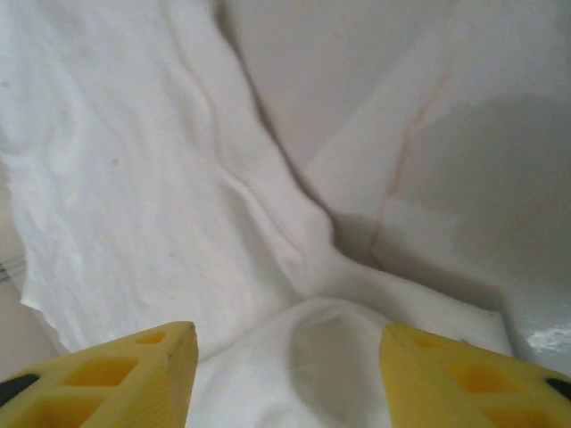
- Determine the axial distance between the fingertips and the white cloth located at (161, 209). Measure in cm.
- 10.9 cm
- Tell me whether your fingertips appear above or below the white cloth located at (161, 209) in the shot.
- below
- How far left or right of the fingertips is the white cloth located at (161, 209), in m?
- 0.072 m left
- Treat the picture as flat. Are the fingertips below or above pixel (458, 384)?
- above
